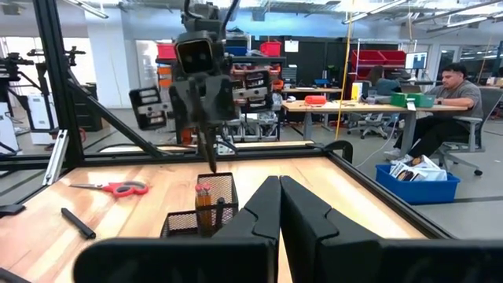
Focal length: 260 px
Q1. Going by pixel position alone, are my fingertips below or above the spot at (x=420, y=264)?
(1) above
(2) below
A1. (1)

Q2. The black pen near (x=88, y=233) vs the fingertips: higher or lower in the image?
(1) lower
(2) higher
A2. (1)

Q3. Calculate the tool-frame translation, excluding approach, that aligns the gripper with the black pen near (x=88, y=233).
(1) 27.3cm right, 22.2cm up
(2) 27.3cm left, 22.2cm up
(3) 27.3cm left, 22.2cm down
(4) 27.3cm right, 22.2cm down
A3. (3)

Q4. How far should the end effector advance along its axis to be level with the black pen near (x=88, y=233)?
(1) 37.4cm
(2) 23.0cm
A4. (2)

